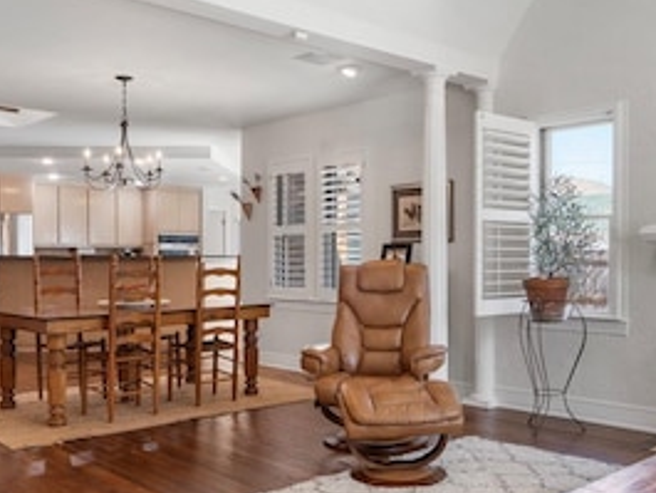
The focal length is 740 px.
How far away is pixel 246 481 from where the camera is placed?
366 centimetres

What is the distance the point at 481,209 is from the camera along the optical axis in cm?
481

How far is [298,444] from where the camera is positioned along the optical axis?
438 centimetres

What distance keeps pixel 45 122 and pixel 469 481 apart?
6.44 m

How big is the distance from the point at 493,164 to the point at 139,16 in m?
2.45

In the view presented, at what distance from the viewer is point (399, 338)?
4.34 metres

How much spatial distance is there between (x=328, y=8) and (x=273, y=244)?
382 cm

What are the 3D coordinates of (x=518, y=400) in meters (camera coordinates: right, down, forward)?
(1.40, 1.12, 5.26)

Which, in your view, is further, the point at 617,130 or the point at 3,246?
the point at 3,246

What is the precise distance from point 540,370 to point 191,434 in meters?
2.42

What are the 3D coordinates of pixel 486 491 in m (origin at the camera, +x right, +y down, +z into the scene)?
(0.75, 1.15, 3.40)

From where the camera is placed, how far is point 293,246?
7670 mm

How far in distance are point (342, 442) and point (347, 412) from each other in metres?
0.85

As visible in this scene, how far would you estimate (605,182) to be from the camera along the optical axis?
4799 millimetres

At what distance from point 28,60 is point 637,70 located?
14.2ft

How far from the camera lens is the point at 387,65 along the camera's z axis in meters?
5.18

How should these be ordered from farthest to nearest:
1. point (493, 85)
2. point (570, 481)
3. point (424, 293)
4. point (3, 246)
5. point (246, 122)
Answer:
1. point (3, 246)
2. point (246, 122)
3. point (493, 85)
4. point (424, 293)
5. point (570, 481)

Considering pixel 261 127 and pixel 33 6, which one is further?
pixel 261 127

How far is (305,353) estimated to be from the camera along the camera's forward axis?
4.18 m

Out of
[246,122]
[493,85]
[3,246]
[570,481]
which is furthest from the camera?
[3,246]

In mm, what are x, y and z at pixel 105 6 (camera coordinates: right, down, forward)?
(-1308, -1423, 4480)

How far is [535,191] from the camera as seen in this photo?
518cm

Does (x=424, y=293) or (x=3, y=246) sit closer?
(x=424, y=293)
